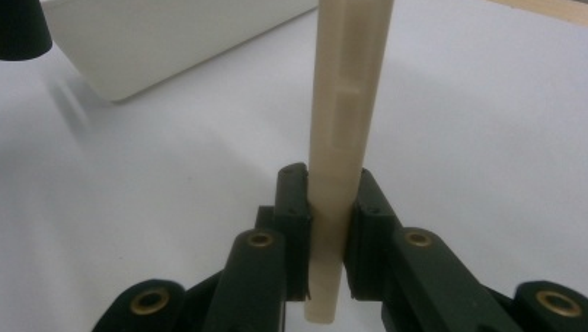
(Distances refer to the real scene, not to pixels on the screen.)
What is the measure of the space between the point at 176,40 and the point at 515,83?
0.949ft

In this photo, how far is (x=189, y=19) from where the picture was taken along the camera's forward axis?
0.917 feet

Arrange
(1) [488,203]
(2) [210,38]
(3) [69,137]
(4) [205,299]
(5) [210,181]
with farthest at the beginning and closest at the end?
(2) [210,38] → (3) [69,137] → (5) [210,181] → (1) [488,203] → (4) [205,299]

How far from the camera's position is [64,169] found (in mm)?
244

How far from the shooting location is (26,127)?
28.3 centimetres

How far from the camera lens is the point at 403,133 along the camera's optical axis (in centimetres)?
23.2

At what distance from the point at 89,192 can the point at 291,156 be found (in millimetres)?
149

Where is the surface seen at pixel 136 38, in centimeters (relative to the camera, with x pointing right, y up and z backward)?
(-13.2, 10.6, -26.3)

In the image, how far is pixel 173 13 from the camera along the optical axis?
26.8 cm

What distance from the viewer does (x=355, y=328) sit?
0.15 meters

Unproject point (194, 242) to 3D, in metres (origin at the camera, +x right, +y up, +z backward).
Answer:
(-0.061, -0.047, -0.194)

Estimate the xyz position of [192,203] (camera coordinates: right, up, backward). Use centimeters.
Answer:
(-6.8, -2.5, -21.2)

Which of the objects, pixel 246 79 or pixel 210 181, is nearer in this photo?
pixel 210 181

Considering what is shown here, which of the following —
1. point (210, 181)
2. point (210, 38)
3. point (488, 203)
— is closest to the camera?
point (488, 203)

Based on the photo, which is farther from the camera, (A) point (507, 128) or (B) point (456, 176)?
(A) point (507, 128)

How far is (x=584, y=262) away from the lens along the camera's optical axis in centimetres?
16.1

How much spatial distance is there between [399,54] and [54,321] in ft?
1.06

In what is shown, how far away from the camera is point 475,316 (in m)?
0.05

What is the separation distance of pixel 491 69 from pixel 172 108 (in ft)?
0.91

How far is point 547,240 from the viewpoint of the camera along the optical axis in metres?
0.17

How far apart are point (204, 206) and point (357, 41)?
0.17 metres

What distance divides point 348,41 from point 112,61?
268mm
